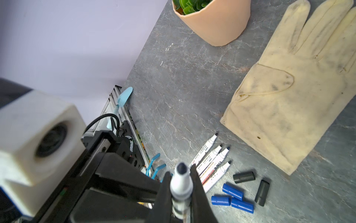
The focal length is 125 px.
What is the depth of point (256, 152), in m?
0.22
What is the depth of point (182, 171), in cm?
6.1
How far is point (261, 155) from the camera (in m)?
0.22
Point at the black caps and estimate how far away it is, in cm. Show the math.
Pixel: (244, 177)
Edge pixels: (233, 179), (254, 175)
Span in pixels = √((254 − 233)² + (179 − 175)²) = 21 px
True span ≈ 3.5 cm
Distance from the camera = focal length × true span / span in pixels = 125 × 3.5 / 21 = 20.8 cm
